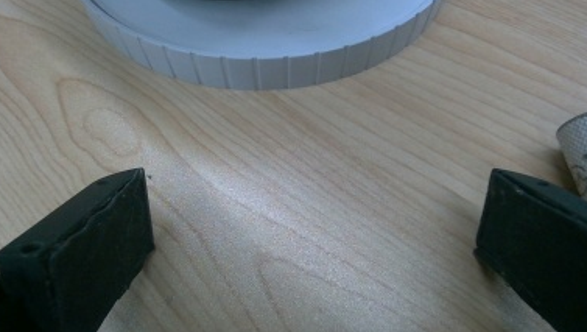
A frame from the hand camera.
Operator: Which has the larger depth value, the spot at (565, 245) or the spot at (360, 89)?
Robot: spot at (360, 89)
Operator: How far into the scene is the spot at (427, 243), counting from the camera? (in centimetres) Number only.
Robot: 9.7
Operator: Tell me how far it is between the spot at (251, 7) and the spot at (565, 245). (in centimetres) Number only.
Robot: 11.2
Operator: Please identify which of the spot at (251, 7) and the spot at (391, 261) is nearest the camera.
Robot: spot at (391, 261)
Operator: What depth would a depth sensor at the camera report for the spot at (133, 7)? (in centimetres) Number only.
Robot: 11.9
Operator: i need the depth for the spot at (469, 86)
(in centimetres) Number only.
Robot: 12.2
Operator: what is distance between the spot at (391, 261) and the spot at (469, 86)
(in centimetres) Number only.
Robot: 7.1
